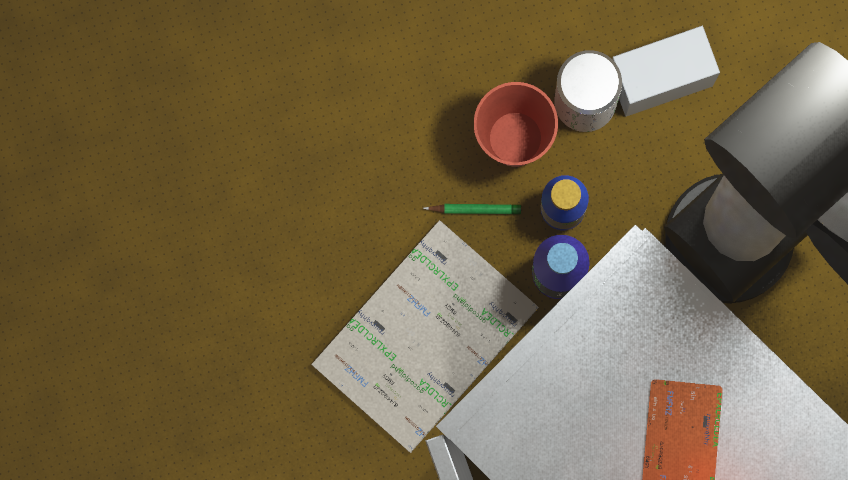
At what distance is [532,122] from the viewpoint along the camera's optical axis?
7.530 feet

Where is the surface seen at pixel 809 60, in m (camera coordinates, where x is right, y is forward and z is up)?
(0.289, 1.617, 0.135)

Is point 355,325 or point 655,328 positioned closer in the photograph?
point 655,328

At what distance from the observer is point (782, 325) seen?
7.435ft

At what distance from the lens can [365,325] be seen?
2.274m

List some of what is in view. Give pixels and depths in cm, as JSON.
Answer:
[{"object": "can", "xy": [587, 90], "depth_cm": 217.7}]

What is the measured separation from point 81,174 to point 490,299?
0.459 metres

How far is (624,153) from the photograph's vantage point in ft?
7.520

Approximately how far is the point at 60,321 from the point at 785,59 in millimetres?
822

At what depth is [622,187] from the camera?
2.288 m

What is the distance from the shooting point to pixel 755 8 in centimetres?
230.3

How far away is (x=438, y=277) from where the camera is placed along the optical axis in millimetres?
2276

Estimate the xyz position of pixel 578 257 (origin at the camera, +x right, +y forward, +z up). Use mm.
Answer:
(154, 2148, -17)

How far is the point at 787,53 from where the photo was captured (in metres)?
2.297

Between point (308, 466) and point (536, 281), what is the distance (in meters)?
0.311

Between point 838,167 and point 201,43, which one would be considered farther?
point 201,43

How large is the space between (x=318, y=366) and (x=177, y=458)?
17.8 centimetres

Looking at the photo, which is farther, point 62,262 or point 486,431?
point 62,262
